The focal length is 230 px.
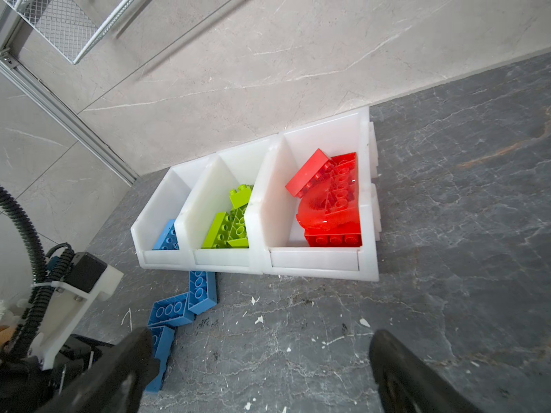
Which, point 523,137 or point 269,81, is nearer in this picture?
point 523,137

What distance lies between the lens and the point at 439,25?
13.67 inches

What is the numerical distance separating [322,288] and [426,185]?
162 millimetres

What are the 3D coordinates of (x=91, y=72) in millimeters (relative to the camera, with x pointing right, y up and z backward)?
(-454, 309, -542)

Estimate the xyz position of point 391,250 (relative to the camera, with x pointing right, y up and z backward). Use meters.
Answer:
(0.119, -0.043, -0.250)

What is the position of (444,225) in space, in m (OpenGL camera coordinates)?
(0.168, -0.018, -0.242)

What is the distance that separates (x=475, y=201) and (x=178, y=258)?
1.183ft

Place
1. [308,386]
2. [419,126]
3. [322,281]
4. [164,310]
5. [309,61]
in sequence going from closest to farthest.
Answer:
[308,386] → [322,281] → [164,310] → [419,126] → [309,61]

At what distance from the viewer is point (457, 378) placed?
175mm

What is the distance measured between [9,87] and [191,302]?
76.3 cm

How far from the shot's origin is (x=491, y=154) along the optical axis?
0.873 feet

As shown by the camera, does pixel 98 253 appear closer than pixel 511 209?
No

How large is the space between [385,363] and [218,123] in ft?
1.845

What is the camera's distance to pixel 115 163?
751 millimetres

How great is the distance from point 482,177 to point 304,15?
32.8 centimetres

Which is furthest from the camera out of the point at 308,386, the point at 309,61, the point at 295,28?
the point at 309,61

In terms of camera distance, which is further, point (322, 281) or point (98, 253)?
point (98, 253)

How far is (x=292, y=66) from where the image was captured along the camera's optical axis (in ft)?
1.405

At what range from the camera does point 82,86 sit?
1.898 feet

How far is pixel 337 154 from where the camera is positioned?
33.0cm

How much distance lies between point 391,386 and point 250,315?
0.687 ft

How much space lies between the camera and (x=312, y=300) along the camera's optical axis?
252 mm

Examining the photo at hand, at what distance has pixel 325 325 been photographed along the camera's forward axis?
23.2 cm
